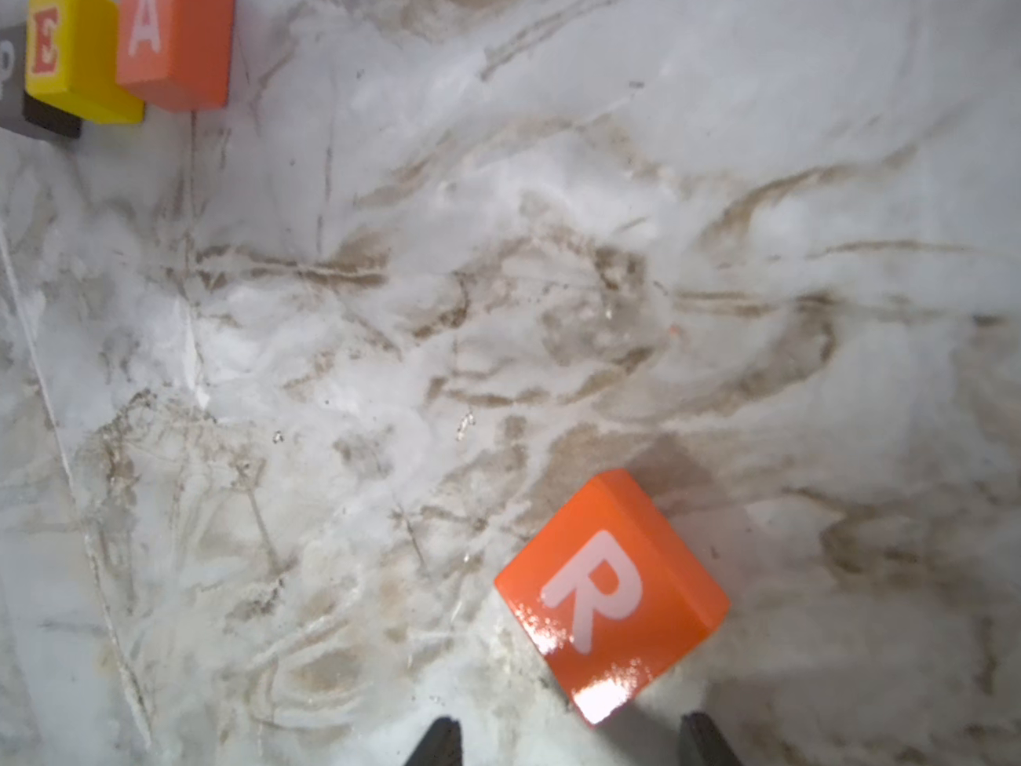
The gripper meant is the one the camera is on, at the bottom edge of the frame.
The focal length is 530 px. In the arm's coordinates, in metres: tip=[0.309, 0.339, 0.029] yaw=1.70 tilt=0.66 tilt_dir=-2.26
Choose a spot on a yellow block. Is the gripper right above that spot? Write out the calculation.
Yellow block: pixel (73, 17)
Where the gripper would land: (604, 715)
Gap right in the picture ≈ -0.157 m
Gap up in the picture ≈ 0.166 m
Picture right, in the arm's axes = (cos(yaw), sin(yaw)) = (cos(1.70), sin(1.70)) = (-0.129, 0.992)
Picture up, in the arm's axes = (-sin(yaw), cos(yaw)) = (-0.992, -0.129)
Move = gap right * picture right + gap up * picture up = -0.157 * (-0.129, 0.992) + 0.166 * (-0.992, -0.129) = (-0.144, -0.177) m
Goal = tip + move = (0.309, 0.339) + (-0.144, -0.177) = (0.165, 0.162) m
Length of the move = sqrt((-0.144)^2 + (-0.177)^2) = 0.228 m
Lined up (within 0.02 m)? 0.228 >= 0.02, so no
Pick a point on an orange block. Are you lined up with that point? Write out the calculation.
Orange block: pixel (617, 602)
Where the gripper would land: (604, 715)
Gap right in the picture ≈ 0.009 m
Gap up in the picture ≈ 0.026 m
Picture right, in the arm's axes = (cos(yaw), sin(yaw)) = (cos(1.70), sin(1.70)) = (-0.129, 0.992)
Picture up, in the arm's axes = (-sin(yaw), cos(yaw)) = (-0.992, -0.129)
Move = gap right * picture right + gap up * picture up = 0.009 * (-0.129, 0.992) + 0.026 * (-0.992, -0.129) = (-0.027, 0.006) m
Goal = tip + move = (0.309, 0.339) + (-0.027, 0.006) = (0.282, 0.345) m
Length of the move = sqrt((-0.027)^2 + 0.006^2) = 0.028 m
Lined up (within 0.02 m)? 0.028 >= 0.02, so no
